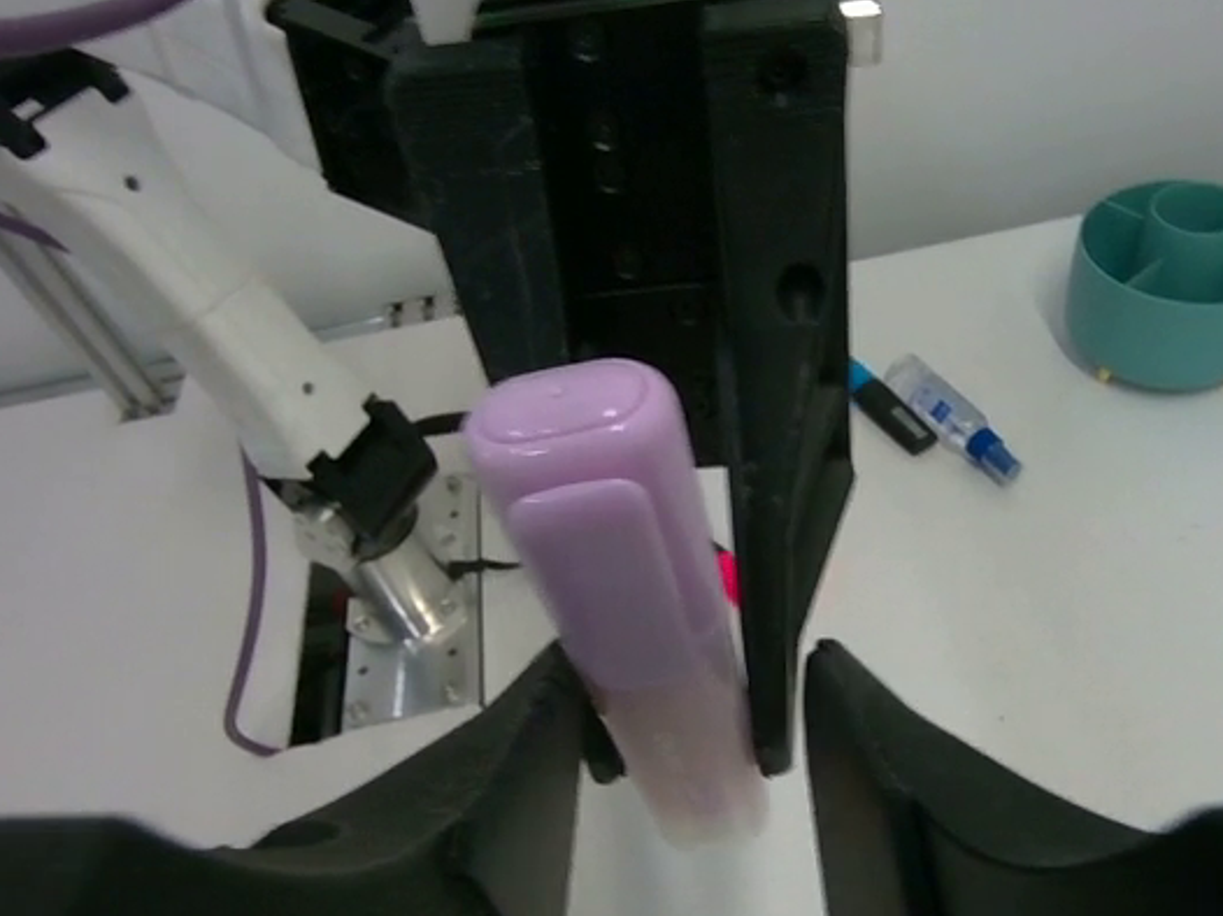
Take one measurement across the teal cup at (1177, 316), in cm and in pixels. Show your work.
Physical span ≈ 14.7 cm
Edges: (1164, 389), (1203, 185)
Apparent span = √((1203 - 1164)² + (389 - 185)²) = 208 px
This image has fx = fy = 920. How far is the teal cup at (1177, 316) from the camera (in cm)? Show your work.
Distance = focal length · physical span / apparent span = 920 · 14.7 / 208 = 65.0 cm
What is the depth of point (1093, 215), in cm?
66.0
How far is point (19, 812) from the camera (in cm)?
56.4
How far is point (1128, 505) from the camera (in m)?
0.61
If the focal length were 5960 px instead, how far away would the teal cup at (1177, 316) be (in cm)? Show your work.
Distance = focal length · physical span / apparent span = 5960 · 14.7 / 208 = 421.2 cm
